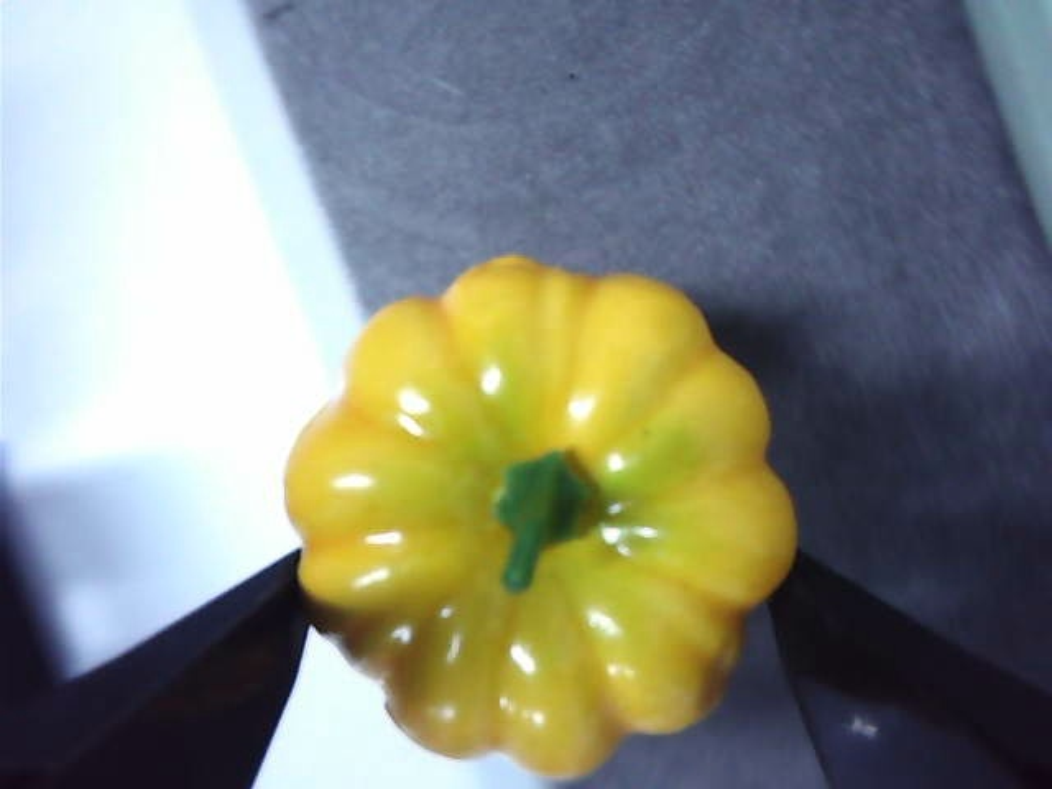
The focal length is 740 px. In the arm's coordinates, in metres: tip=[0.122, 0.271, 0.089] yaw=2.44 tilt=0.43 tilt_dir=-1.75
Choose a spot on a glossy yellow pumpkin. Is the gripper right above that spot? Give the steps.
Glossy yellow pumpkin: pixel (539, 513)
Where the gripper would land: (545, 570)
Gap right in the image ≈ 0.007 m
Gap up in the image ≈ 0.015 m
Image right, in the arm's axes = (cos(yaw), sin(yaw)) = (cos(2.44), sin(2.44)) = (-0.764, 0.645)
Image up, in the arm's axes = (-sin(yaw), cos(yaw)) = (-0.645, -0.764)
Move = gap right * image right + gap up * image up = 0.007 * (-0.764, 0.645) + 0.015 * (-0.645, -0.764) = (-0.015, -0.007) m
Target = tip + move = (0.122, 0.271) + (-0.015, -0.007) = (0.107, 0.264) m
Distance to move = sqrt((-0.015)^2 + (-0.007)^2) = 0.017 m
Lined up (within 0.02 m)? 0.017 < 0.02, so yes
